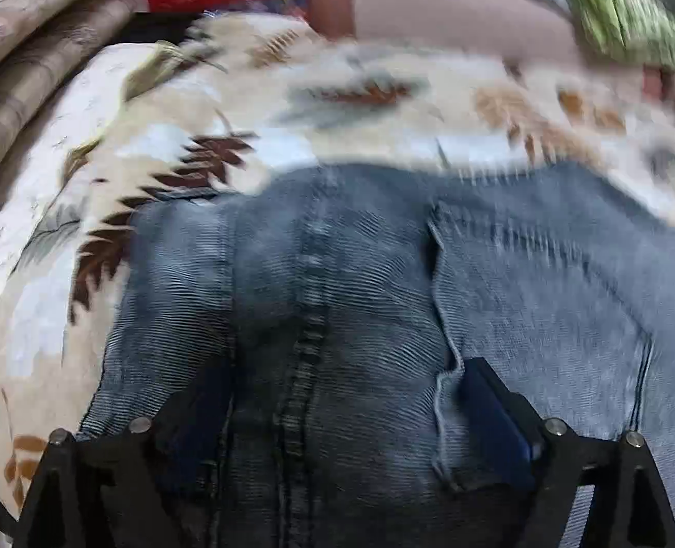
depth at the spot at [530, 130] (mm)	231
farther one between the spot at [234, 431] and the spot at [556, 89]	spot at [556, 89]
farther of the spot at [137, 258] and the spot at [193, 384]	spot at [137, 258]
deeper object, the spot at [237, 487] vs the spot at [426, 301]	spot at [426, 301]
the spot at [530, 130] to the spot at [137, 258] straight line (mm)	317
